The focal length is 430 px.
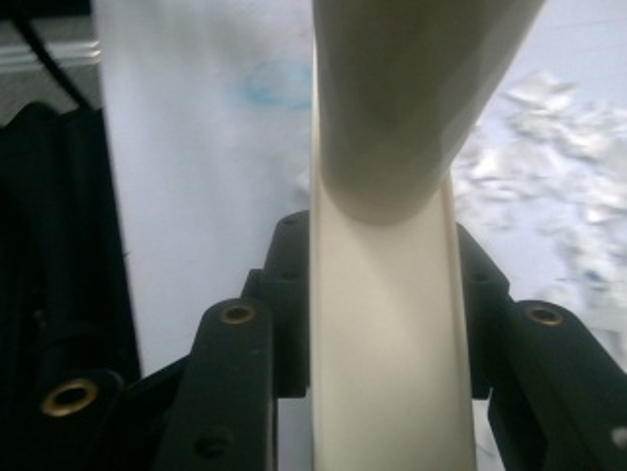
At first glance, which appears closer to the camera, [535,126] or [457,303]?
[457,303]

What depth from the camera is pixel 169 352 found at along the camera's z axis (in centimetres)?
18.1

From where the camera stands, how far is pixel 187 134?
24.2cm

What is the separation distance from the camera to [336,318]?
0.254 feet

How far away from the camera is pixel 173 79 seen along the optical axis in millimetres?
263

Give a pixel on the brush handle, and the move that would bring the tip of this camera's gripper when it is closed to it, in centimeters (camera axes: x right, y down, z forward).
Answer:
(388, 324), offset (0.0, 1.0, -3.5)

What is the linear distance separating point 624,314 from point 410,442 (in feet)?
0.661

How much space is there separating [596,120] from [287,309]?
29.9 cm

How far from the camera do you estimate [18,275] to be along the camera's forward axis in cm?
22.4

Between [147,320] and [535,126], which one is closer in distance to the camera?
[147,320]

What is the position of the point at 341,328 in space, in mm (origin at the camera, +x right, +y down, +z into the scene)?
(5, 17, 77)

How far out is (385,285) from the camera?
0.265 ft

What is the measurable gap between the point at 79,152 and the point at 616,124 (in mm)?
361

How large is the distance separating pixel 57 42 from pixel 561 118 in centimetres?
132.6

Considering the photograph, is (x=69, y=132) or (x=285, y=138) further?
(x=69, y=132)

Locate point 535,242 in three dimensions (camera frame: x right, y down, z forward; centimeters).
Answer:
(12.1, 0.4, 22.6)

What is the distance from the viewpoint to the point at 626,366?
195 mm

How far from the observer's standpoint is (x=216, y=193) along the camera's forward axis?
0.733ft
